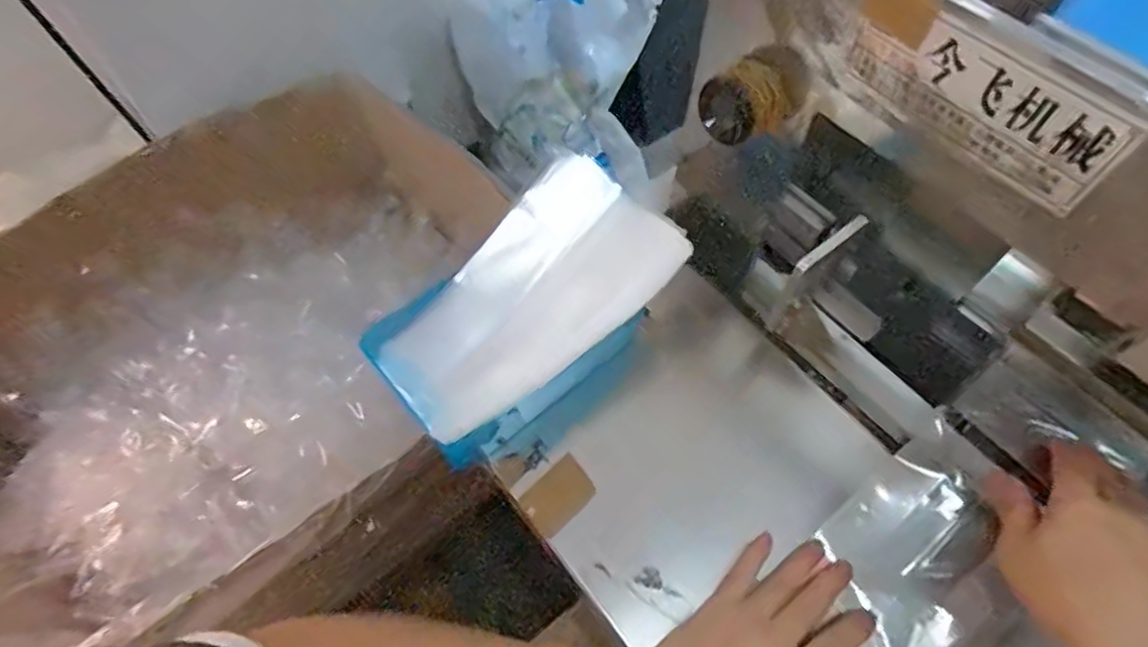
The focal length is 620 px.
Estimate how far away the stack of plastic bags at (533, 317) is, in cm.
47.0
